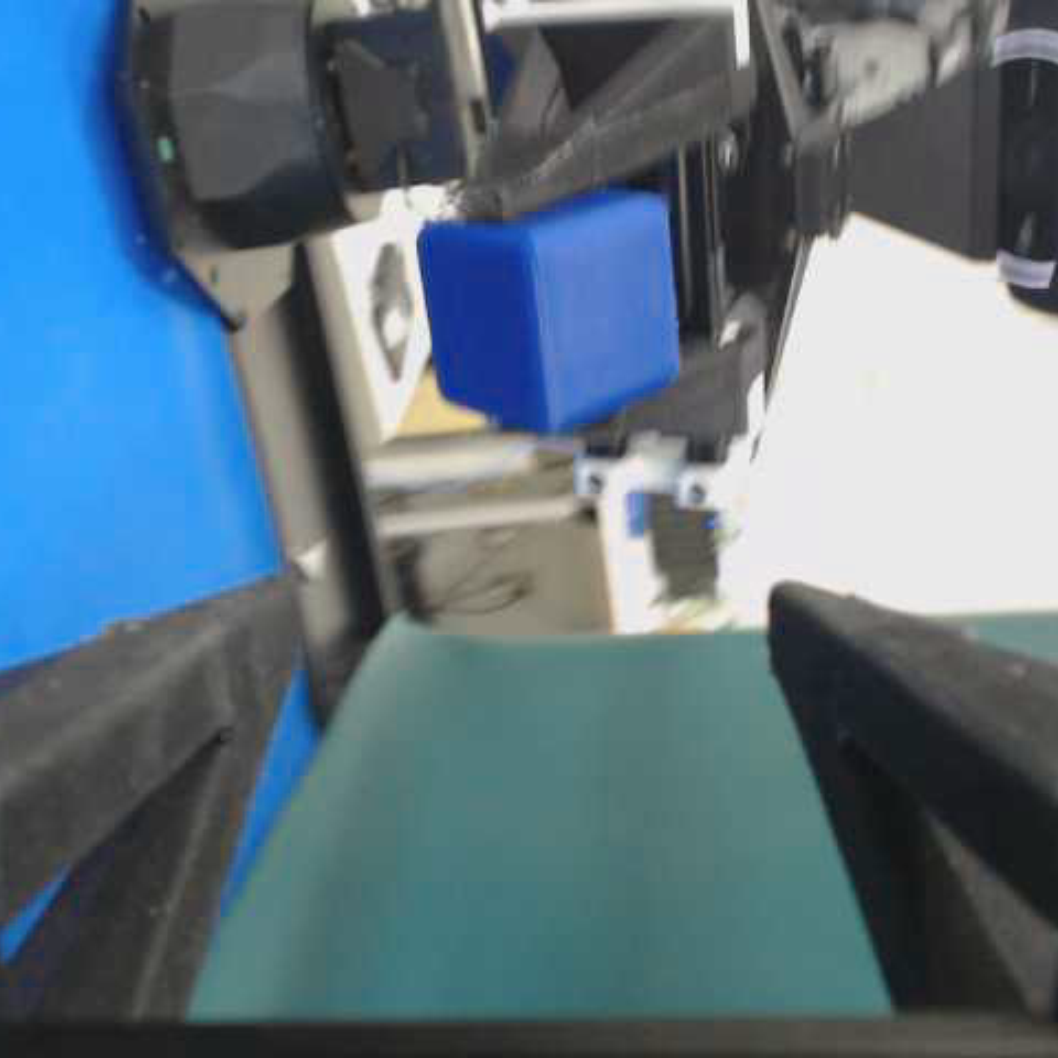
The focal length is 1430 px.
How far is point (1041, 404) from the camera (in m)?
2.837
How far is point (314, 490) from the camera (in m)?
0.884
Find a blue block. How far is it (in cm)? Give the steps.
Position in the image: (547, 305)
Edge pixels: (431, 335), (675, 298)
Size in the image = √((675 − 431)² + (335 − 298)²) = 247 px
True size ≈ 5.1 cm
Distance = focal length × true size / size in the image = 1430 × 5.1 / 247 = 29.5 cm
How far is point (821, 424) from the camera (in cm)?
289.1
